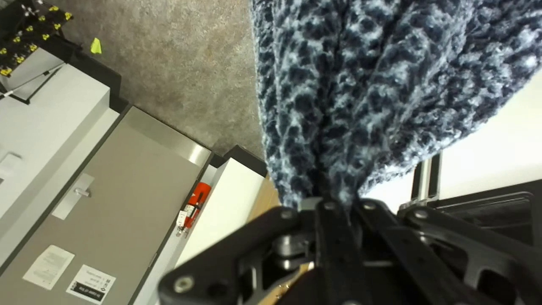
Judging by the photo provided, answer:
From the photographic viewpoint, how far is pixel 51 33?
2.278 meters

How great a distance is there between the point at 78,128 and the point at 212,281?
3002 mm

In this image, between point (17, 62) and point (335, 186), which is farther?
point (17, 62)

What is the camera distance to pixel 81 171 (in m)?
2.716

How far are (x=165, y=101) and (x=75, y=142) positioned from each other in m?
0.835

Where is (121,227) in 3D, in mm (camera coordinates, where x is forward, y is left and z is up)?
(2694, 1305, -647)

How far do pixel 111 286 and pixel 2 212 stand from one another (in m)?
0.967

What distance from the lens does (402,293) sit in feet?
0.278

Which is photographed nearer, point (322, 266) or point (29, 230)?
point (322, 266)

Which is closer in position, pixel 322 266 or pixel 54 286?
pixel 322 266

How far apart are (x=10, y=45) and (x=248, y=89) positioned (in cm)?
166.7

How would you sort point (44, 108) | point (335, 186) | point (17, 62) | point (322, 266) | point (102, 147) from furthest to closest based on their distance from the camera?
point (102, 147) → point (44, 108) → point (17, 62) → point (335, 186) → point (322, 266)

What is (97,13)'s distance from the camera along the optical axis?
2154 millimetres

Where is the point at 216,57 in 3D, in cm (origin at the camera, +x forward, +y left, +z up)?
(208.7, 37.7, 64.0)

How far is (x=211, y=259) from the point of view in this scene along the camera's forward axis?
95 millimetres

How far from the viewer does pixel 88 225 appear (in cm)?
261.5

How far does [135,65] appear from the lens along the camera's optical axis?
98.17 inches

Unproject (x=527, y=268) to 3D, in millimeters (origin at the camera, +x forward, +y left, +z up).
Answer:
(91, -75, -34)

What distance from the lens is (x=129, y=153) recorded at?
2902 mm

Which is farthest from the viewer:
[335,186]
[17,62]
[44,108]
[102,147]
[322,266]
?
[102,147]

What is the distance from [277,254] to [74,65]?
3.082 m

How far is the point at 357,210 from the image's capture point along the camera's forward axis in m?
0.125

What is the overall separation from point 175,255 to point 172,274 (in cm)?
282.1
